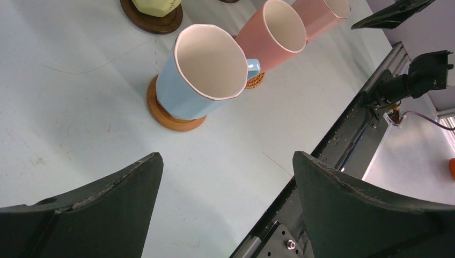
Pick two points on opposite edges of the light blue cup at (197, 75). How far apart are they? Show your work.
Physical size ≈ 11.2 cm
Edges: (166, 109), (233, 38)
Size in pixels = √((233 − 166)² + (109 − 38)²) = 98 px
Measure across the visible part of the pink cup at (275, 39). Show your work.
Physical size ≈ 7.5 cm
Edges: (252, 16), (292, 56)
Size in pixels = √((292 − 252)² + (56 − 16)²) = 57 px
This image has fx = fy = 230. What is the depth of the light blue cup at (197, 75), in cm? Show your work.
Distance = focal length × physical size / size in pixels = 230 × 11.2 / 98 = 26.3 cm
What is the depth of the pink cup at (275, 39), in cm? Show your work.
Distance = focal length × physical size / size in pixels = 230 × 7.5 / 57 = 30.3 cm
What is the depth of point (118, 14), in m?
0.312
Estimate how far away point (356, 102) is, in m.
0.570
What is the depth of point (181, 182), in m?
0.304
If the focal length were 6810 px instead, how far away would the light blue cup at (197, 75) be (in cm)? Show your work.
Distance = focal length × physical size / size in pixels = 6810 × 11.2 / 98 = 778.3 cm
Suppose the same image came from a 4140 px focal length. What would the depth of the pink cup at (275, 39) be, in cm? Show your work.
Distance = focal length × physical size / size in pixels = 4140 × 7.5 / 57 = 544.7 cm
